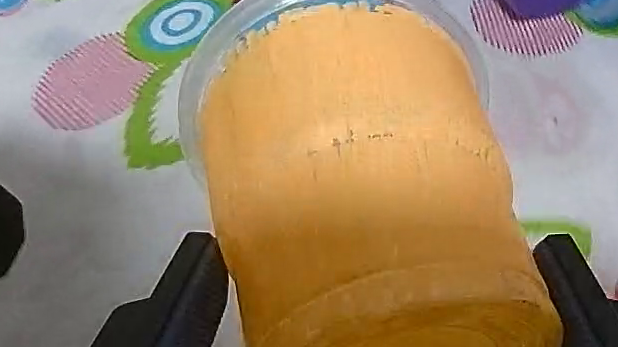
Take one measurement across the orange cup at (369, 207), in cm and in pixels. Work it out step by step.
True size ~ 5.5 cm
Opposite edges: (223, 253), (508, 164)
Apparent size = sqrt((508 - 223)**2 + (253 - 164)**2) = 299 px
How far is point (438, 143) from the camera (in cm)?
10.5
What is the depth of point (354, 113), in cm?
10.7
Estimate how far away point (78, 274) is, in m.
0.187
